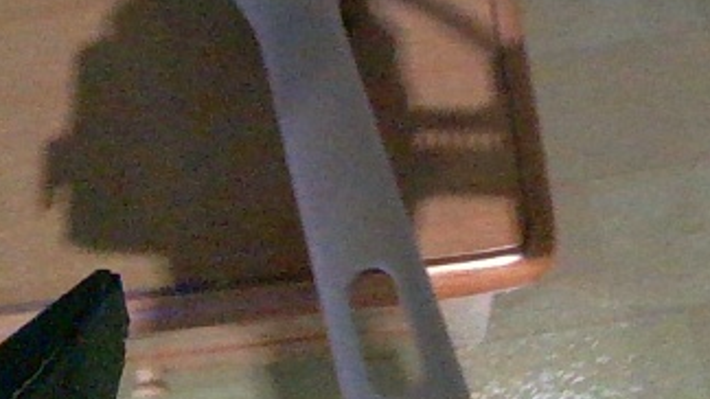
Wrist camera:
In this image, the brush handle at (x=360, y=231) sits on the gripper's left.
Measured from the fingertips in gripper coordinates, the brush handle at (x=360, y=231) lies 18 mm to the left, 52 mm down and 80 mm forward.
